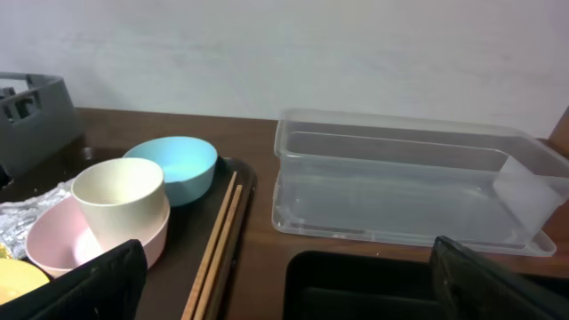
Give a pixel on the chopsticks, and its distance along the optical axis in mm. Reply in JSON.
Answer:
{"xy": [223, 235], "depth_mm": 317}

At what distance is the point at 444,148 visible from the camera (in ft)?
1.291

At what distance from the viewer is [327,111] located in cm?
60.4

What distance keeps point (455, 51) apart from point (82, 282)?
63.4 cm

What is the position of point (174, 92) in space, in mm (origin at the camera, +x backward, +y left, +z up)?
(-613, 228, 140)

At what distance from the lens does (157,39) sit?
55.9 cm

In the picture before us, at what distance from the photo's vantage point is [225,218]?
0.343m

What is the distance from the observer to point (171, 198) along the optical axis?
34.5 cm

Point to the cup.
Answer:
(120, 196)

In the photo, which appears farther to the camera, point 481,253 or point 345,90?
point 345,90

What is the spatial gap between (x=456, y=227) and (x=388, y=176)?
4.94 inches

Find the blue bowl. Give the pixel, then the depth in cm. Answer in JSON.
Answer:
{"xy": [179, 164], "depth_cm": 42.6}

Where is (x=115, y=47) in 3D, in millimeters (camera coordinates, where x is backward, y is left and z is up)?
(-573, 334, 223)

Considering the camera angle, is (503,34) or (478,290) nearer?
(478,290)

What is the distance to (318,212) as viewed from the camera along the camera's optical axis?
1.149 ft

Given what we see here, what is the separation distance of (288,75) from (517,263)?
457 millimetres

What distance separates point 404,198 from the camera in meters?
0.324

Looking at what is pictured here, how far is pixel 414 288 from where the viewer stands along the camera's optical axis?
0.856 feet

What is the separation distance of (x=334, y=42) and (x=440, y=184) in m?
0.345

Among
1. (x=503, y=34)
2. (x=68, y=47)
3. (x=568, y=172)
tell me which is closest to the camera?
(x=568, y=172)
